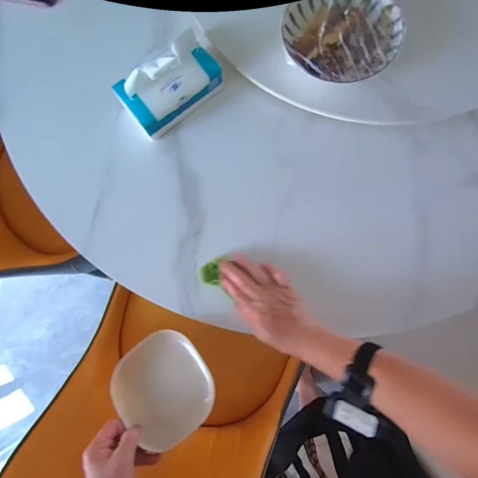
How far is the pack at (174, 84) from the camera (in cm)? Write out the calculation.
Edge pixels: (131, 115), (209, 54)
Real span ≈ 15.9 cm
Apparent span = √((209 - 131)² + (115 - 54)²) = 99 px
Focal length ≈ 310 px
Distance = focal length × real span / apparent span = 310 × 15.9 / 99 = 49.8 cm
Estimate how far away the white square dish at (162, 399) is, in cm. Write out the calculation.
Edge pixels: (134, 345), (192, 433)
Real span ≈ 15.1 cm
Apparent span = √((192 - 134)² + (433 - 345)²) = 105 px
Distance = focal length × real span / apparent span = 310 × 15.1 / 105 = 44.6 cm
